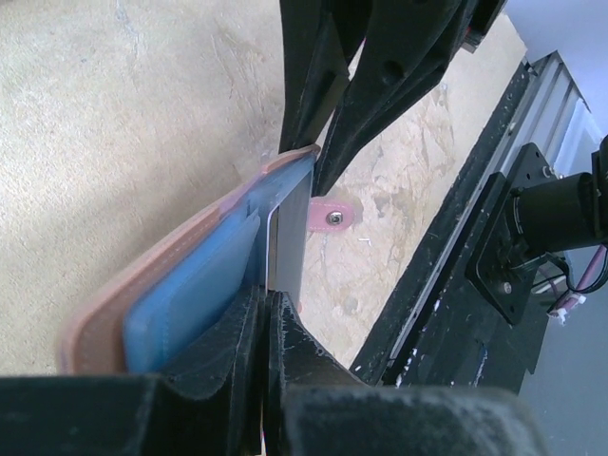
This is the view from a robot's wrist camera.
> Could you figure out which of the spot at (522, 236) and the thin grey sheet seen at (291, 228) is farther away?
spot at (522, 236)
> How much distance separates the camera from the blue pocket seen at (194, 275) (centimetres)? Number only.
10.0
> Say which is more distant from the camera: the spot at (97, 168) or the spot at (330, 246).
spot at (330, 246)
